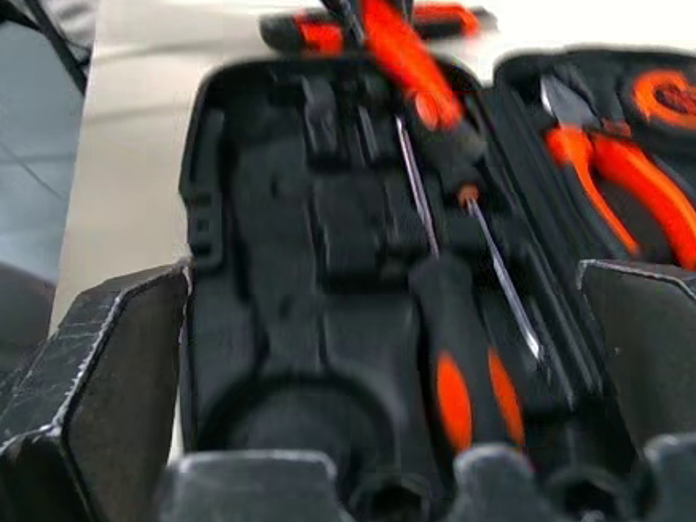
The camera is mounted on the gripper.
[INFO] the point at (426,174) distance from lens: 28.4 centimetres
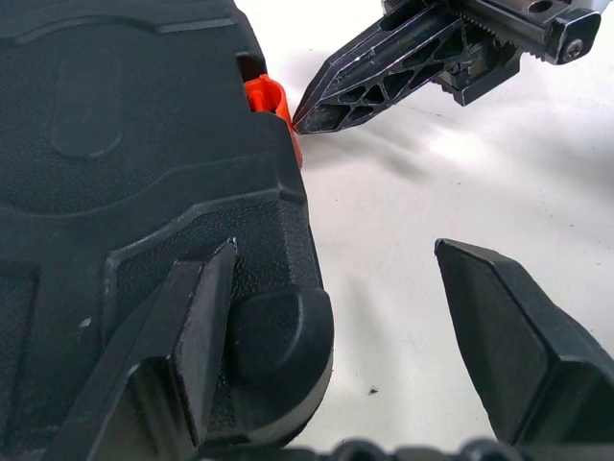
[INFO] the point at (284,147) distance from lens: 12.4 centimetres
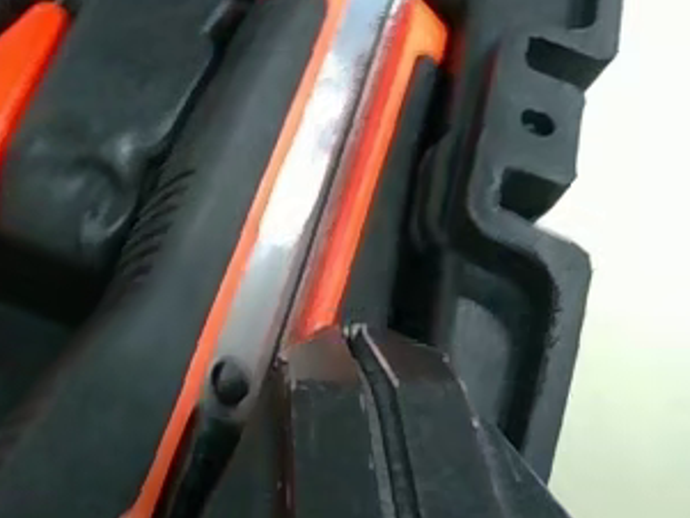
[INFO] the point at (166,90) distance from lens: 11.6 centimetres
